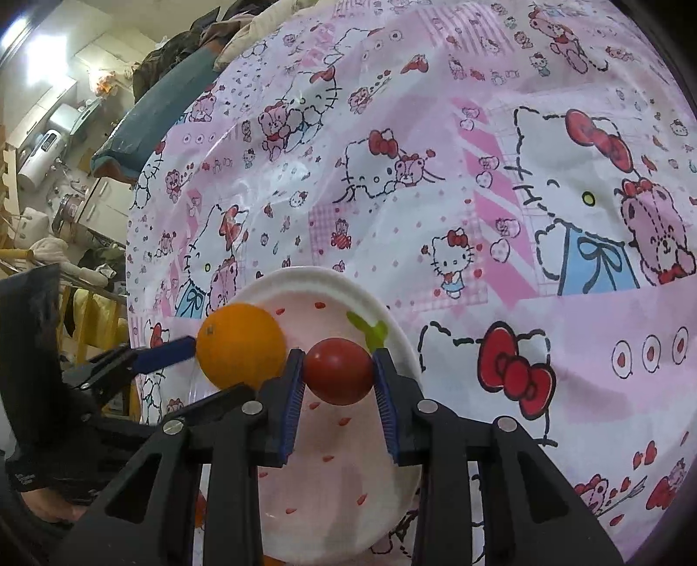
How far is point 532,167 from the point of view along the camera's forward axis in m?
0.118

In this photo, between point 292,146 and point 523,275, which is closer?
point 523,275

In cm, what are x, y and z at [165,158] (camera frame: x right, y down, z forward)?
(-27.6, -21.1, 32.7)

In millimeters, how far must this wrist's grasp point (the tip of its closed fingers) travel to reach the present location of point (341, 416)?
43

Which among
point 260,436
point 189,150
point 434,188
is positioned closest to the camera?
point 260,436

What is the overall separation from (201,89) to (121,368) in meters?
0.602

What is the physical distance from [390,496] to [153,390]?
0.293 meters

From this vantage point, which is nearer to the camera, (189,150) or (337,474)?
(337,474)

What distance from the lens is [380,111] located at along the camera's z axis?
0.175 m

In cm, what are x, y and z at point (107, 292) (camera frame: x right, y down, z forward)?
(-121.0, 1.1, 103.0)

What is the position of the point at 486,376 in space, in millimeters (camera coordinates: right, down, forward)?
(69, 40, 106)

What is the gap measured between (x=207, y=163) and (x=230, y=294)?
18.9 cm

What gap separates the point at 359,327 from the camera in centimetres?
15.2

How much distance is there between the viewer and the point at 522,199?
11.8 centimetres

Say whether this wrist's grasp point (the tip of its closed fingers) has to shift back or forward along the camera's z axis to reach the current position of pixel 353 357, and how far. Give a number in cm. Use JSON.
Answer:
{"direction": "back", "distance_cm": 2.7}

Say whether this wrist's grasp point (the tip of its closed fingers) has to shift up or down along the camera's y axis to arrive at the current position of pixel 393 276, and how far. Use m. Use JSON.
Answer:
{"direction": "up", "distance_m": 0.045}

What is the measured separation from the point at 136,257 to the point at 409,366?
43.6 cm

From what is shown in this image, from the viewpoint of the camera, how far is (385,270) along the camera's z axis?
15.8 cm

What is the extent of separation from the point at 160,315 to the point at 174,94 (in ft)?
1.504

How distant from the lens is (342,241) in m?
0.185

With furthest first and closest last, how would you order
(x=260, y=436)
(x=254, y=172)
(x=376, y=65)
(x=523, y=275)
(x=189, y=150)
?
1. (x=189, y=150)
2. (x=254, y=172)
3. (x=376, y=65)
4. (x=523, y=275)
5. (x=260, y=436)

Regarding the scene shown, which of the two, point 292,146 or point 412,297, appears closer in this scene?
point 412,297

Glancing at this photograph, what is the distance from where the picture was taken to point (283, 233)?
0.669 ft

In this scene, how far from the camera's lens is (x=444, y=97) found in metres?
0.159

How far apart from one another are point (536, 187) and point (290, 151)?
226mm

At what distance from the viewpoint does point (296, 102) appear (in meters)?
0.242

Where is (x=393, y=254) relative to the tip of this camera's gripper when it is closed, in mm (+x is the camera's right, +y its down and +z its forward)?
(32, -58, 29)
